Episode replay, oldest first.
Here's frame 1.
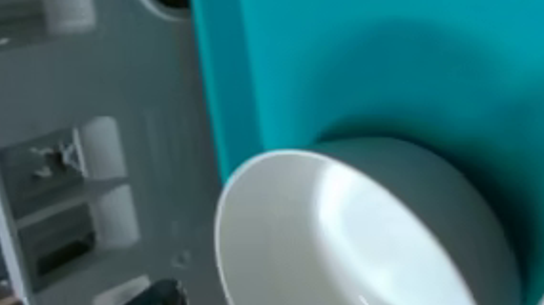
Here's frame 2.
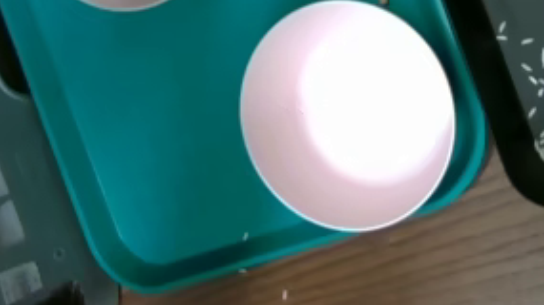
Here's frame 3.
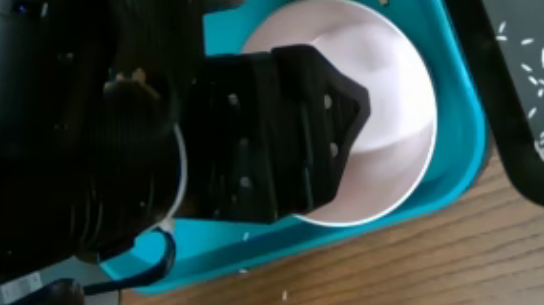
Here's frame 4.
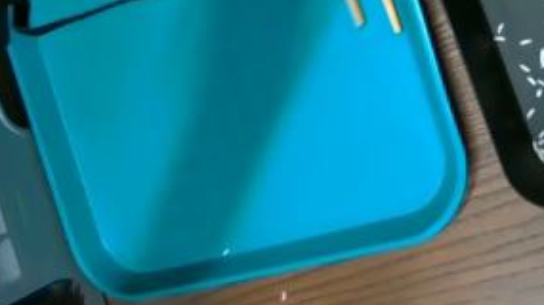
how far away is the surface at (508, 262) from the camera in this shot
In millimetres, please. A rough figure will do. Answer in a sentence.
By my estimate, the surface at (508, 262) is 336 millimeters from the camera.
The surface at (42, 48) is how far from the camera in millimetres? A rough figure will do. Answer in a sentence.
The distance from the camera to the surface at (42, 48) is 479 millimeters.
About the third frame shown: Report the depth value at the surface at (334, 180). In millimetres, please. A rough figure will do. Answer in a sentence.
The depth of the surface at (334, 180) is 262 millimeters.
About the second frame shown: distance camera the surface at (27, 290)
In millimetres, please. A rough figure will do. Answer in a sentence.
The range from the camera to the surface at (27, 290) is 447 millimeters.
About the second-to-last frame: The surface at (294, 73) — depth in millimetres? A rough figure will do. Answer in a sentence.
The distance between the camera and the surface at (294, 73) comes out to 246 millimeters.
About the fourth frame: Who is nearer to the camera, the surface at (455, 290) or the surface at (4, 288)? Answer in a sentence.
Comparing the surface at (455, 290) with the surface at (4, 288), the nearer to the camera is the surface at (455, 290).
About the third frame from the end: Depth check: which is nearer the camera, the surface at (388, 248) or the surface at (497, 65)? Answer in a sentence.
Comparing the surface at (388, 248) with the surface at (497, 65), the nearer to the camera is the surface at (497, 65).
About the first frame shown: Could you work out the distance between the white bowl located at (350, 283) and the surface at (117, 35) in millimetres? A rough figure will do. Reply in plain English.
Straight-line distance, the white bowl located at (350, 283) to the surface at (117, 35): 140 millimeters.
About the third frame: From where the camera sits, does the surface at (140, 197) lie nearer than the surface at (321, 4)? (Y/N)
Y.
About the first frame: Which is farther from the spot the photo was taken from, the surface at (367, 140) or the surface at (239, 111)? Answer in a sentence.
Measured from the camera, the farther of the surface at (367, 140) and the surface at (239, 111) is the surface at (239, 111).
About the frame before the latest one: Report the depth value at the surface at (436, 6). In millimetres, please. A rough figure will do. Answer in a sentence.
The depth of the surface at (436, 6) is 308 millimeters.
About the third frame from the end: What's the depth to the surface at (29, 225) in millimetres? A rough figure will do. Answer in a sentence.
Looking through the camera, the surface at (29, 225) is about 458 millimeters away.
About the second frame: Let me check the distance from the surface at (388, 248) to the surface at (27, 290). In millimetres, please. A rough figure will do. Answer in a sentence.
The distance of the surface at (388, 248) from the surface at (27, 290) is about 239 millimeters.
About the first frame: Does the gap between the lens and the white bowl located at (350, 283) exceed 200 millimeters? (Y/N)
Y.
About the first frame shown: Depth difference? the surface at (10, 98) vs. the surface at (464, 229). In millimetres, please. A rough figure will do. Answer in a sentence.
The surface at (10, 98) is more remote from the camera than the surface at (464, 229) by 48 millimeters.
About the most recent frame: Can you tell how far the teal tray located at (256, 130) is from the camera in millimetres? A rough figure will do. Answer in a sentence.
The camera sees the teal tray located at (256, 130) at a depth of 401 millimeters.
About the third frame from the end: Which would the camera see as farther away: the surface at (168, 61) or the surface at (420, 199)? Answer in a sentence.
In terms of distance to the camera, between the surface at (168, 61) and the surface at (420, 199) the larger belongs to the surface at (168, 61).
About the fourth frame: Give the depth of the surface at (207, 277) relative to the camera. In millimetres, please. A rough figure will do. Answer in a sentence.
Along the camera's viewing axis, the surface at (207, 277) is 435 millimeters out.
